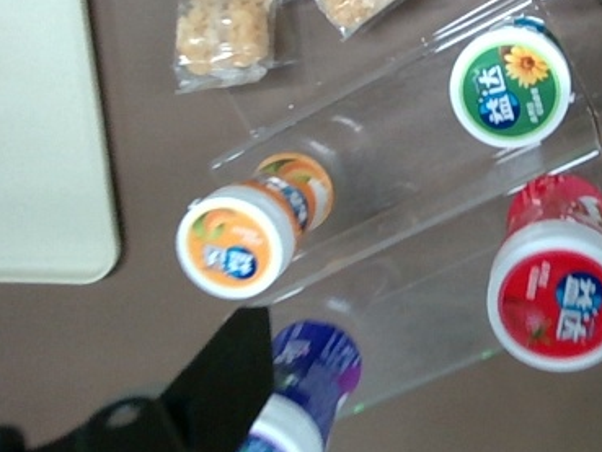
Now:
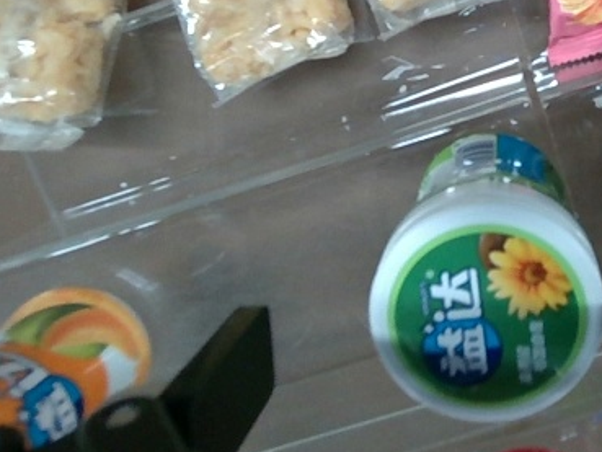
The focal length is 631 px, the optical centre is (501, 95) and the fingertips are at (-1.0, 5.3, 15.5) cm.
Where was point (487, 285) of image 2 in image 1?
[506, 72]
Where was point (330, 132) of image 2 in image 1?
[415, 49]
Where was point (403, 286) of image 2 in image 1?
[464, 80]
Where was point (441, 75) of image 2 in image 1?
[481, 0]
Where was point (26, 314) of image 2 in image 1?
[265, 165]
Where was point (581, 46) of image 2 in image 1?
out of view
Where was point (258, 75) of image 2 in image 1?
[365, 17]
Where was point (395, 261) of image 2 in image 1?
[458, 69]
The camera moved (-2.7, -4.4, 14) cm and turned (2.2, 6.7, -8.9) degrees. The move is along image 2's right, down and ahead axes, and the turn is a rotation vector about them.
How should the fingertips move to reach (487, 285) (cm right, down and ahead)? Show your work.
Same point in image 1: (506, 72)
Lens distortion: small
With the camera's turn undone = (506, 72) rotated by (-2.2, -6.7, 8.9) degrees = (434, 91)
Disparity in y = 91 - 285 = -194 px
Pixels from centre = 91 - 95 = -4 px
Depth = (focal length * move down - pixels from centre * move ahead) / disparity = (631 * (-4.4) - (-4) * 14) / (-194) = (-2776.4 - (-56)) / (-194) = -2720.4 / (-194) = 14.0 cm
Right of the camera = (x - centre x) * depth / focal length = (487 - 501) * 14.0 / 631 = -0.3 cm
Down from the camera = (y - centre y) * depth / focal length = (285 - 95) * 14.0 / 631 = 4.2 cm
From the fingertips = (right, down, depth) - fingertips = (-0.3, 4.2, 14.0) - (-1.0, 5.3, 15.5) = (0.7, -1.1, -1.5) cm
Between the fingers? maybe
